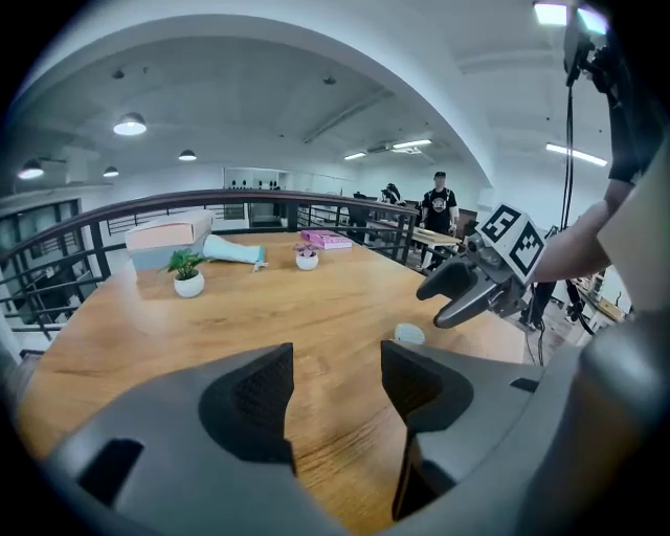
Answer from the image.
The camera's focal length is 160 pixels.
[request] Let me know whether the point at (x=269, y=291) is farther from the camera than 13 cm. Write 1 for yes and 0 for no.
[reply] 1
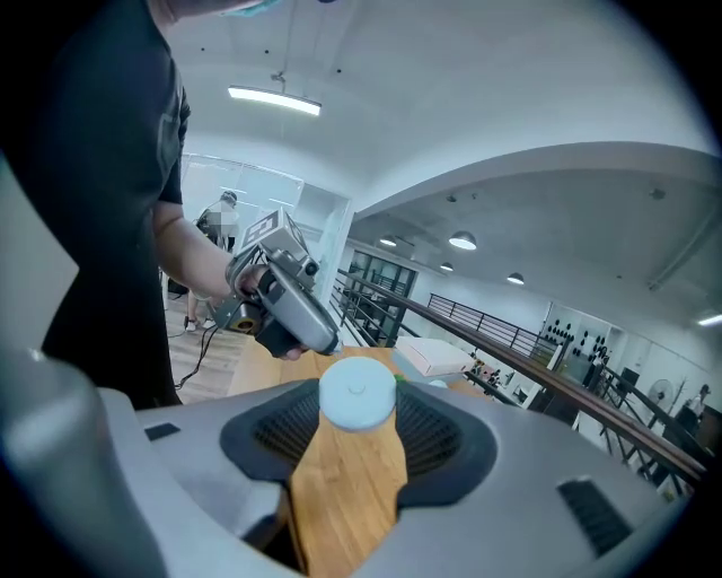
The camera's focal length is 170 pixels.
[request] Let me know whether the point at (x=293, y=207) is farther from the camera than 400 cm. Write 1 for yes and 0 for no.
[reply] 0
